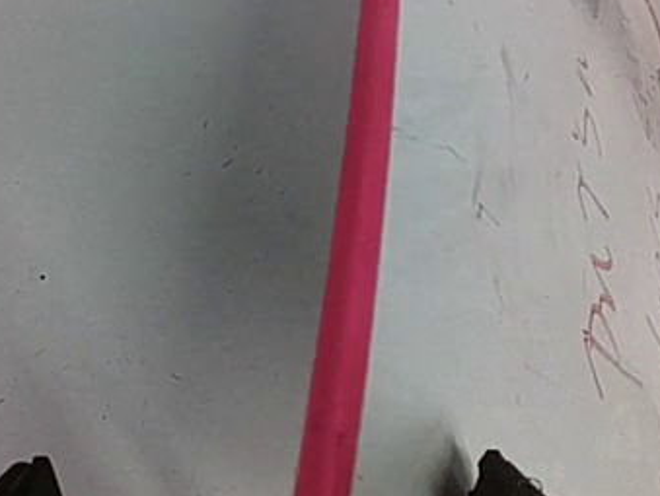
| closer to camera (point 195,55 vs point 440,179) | point 440,179 |
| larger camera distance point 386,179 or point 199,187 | point 199,187 |
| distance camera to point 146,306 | 32 centimeters |
